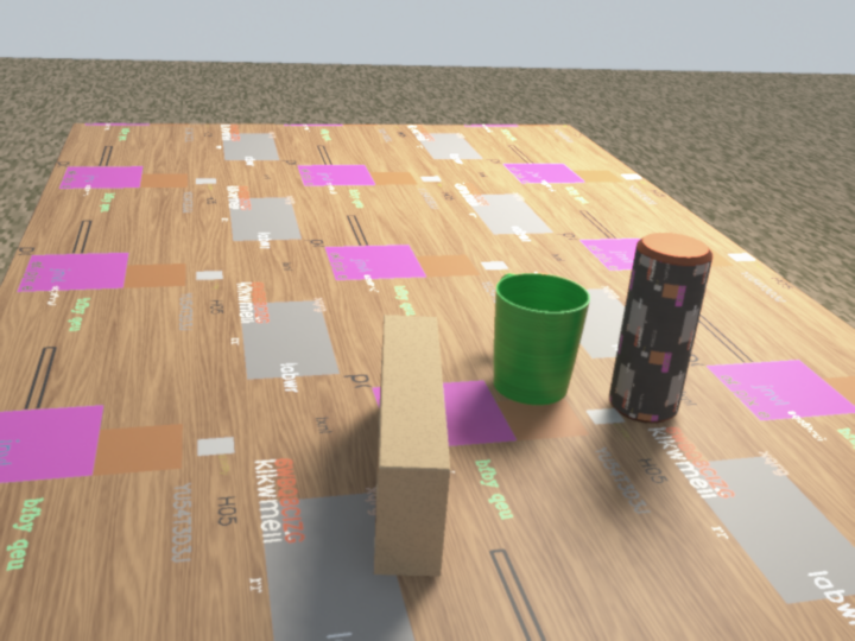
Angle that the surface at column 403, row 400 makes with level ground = 0 deg
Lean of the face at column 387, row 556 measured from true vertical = 0 deg
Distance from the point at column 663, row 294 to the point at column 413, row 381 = 0.190 meters
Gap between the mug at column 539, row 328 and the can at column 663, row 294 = 0.025 meters
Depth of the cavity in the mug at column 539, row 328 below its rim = 0.076 meters
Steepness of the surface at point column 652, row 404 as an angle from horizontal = 90 deg
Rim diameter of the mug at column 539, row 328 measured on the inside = 0.068 meters
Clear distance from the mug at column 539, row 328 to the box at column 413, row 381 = 0.053 meters
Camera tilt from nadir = 63 deg
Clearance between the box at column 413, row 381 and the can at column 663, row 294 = 0.137 meters
